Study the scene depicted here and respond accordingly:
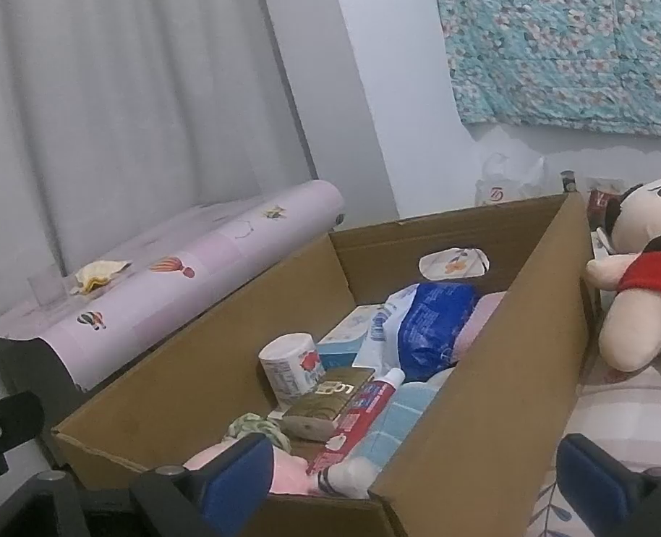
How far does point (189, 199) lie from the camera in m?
1.573

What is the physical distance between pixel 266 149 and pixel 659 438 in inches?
58.89

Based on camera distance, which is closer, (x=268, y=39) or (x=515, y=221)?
(x=515, y=221)

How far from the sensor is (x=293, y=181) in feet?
5.435

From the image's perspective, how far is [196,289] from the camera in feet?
3.307

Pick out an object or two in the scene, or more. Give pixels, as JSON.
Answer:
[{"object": "blue packet", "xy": [435, 322]}, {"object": "brown cardboard box", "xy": [479, 394]}, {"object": "toothpaste tube", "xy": [359, 416]}]

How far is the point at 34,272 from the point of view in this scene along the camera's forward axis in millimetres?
1206

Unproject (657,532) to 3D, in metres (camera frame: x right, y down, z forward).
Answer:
(0.045, 0.037, 0.058)

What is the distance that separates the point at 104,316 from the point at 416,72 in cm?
126.6

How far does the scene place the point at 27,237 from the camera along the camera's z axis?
3.952 feet

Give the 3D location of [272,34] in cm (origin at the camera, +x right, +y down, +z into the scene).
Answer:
(-21.2, -76.8, 162.6)

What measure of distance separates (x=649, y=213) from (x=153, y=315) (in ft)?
2.673

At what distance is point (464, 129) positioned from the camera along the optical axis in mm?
1848

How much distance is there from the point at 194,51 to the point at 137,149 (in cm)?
36.1

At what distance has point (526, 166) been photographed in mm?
1803

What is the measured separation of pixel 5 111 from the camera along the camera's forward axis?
1.176 m

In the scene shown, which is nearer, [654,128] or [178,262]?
[178,262]

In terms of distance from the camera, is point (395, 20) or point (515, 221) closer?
point (515, 221)
